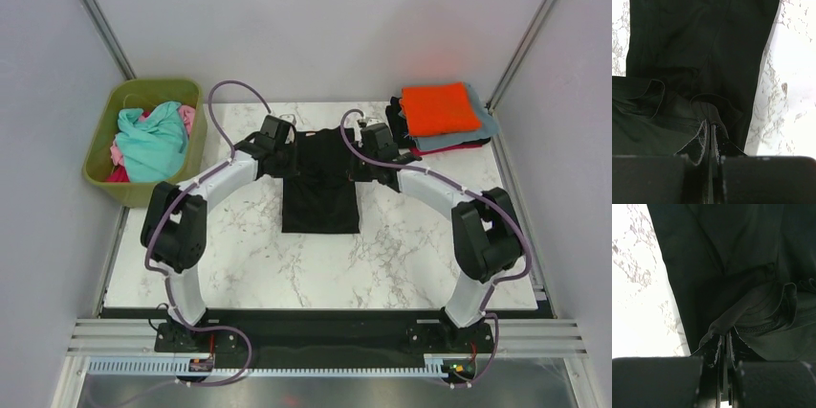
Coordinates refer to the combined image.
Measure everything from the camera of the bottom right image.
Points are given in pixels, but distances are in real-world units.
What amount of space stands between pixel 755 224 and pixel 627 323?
0.20 metres

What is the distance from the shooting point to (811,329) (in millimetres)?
194

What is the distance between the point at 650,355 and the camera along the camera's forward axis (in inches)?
8.98

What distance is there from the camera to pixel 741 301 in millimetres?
152

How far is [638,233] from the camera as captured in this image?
0.636 ft

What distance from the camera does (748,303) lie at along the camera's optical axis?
15.1cm

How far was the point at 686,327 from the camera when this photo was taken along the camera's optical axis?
0.22 m

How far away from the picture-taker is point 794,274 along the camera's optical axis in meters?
0.23

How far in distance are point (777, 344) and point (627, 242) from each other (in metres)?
0.21

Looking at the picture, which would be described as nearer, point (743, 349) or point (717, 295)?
point (743, 349)

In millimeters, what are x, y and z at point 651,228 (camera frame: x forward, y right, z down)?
(195, -71, -88)

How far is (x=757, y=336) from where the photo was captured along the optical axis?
17.0 cm

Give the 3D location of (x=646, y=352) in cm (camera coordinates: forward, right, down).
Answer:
(22.6, -8.9, 6.1)

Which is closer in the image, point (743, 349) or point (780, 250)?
point (743, 349)

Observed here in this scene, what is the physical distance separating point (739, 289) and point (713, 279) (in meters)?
0.04

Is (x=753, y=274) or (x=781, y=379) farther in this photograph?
(x=753, y=274)

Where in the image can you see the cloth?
(759, 289)

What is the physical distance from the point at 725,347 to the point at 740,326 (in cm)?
6.3
